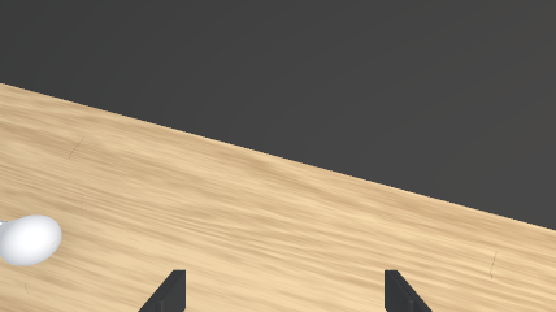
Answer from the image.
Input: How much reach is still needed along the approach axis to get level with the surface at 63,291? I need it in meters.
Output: 0.066 m.
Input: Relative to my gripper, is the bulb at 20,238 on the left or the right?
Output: Left.
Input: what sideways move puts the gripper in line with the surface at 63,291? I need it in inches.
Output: Left 6.2 in.
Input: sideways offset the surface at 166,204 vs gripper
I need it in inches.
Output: Left 3.6 in.
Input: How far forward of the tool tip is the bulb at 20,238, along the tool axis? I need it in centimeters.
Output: 4.6 cm.
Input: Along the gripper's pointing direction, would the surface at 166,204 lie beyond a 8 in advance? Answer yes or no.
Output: No.
